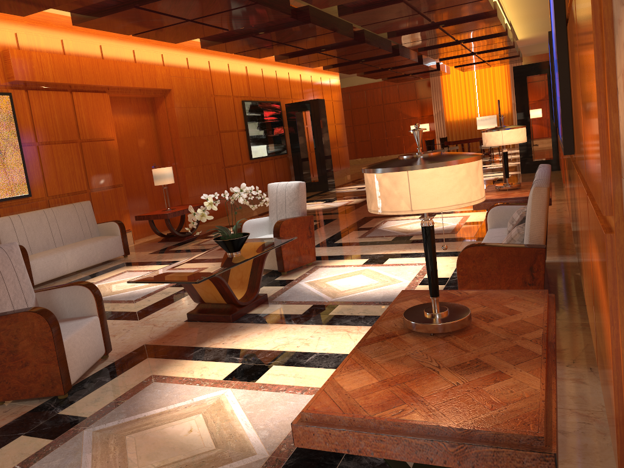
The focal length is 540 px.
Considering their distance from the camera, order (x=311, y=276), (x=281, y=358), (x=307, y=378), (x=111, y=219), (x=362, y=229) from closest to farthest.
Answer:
(x=307, y=378)
(x=281, y=358)
(x=311, y=276)
(x=362, y=229)
(x=111, y=219)

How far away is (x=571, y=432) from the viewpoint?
236 cm

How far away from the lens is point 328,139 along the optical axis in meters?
15.0

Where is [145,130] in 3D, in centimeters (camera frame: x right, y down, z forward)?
(-324, -159, 1049)

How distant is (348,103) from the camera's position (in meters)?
26.2

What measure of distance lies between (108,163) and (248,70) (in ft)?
18.1

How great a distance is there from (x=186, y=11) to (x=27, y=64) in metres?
2.48

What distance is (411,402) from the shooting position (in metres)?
1.59

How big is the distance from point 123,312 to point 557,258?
420 centimetres

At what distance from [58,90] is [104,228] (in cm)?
222

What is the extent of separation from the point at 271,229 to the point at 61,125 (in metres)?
4.09

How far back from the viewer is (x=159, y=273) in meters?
4.42

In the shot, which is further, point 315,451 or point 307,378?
point 307,378

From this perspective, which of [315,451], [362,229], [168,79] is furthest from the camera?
[168,79]

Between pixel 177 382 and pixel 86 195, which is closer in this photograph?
pixel 177 382

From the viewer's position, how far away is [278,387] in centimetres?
317

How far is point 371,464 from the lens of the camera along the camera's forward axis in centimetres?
232

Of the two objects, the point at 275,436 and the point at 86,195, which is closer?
the point at 275,436

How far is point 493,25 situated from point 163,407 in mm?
10673

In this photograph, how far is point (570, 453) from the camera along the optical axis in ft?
7.27

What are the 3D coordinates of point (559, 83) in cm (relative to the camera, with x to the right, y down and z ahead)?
(141, -73, 307)

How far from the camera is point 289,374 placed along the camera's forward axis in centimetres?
333

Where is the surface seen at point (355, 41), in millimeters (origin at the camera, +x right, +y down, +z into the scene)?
(924, -3620, 11453)
